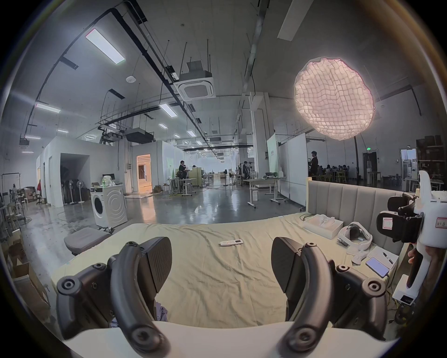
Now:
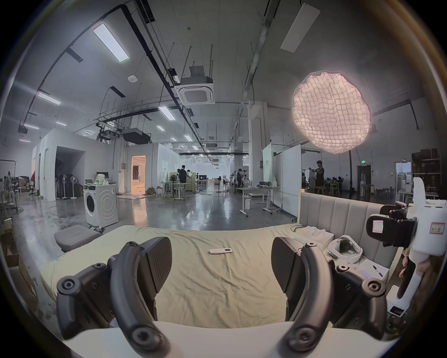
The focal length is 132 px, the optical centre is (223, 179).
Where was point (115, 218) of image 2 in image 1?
[124, 217]
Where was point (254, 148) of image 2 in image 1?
[259, 139]
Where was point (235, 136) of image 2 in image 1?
[238, 129]
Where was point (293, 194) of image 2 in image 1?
[301, 183]
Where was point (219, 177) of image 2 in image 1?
[225, 171]
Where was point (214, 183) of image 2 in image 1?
[220, 176]
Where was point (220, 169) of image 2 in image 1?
[225, 162]
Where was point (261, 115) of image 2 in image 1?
[263, 105]
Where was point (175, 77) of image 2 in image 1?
[173, 74]
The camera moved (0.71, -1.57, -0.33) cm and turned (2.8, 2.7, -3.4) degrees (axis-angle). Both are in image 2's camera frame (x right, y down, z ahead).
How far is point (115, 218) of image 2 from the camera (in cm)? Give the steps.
Same point in image 1: (124, 217)
Lens distortion: too large to triangulate
Estimated depth ≈ 212.5 cm
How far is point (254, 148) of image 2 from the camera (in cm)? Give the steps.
Same point in image 1: (259, 139)
Lens distortion: small
Without the rotation = (259, 139) rotated by (-2.8, -2.7, 3.4) degrees = (254, 148)
Disparity in x = 254 - 254 = 0 px, too small to triangulate
Estimated depth ≈ 628.7 cm
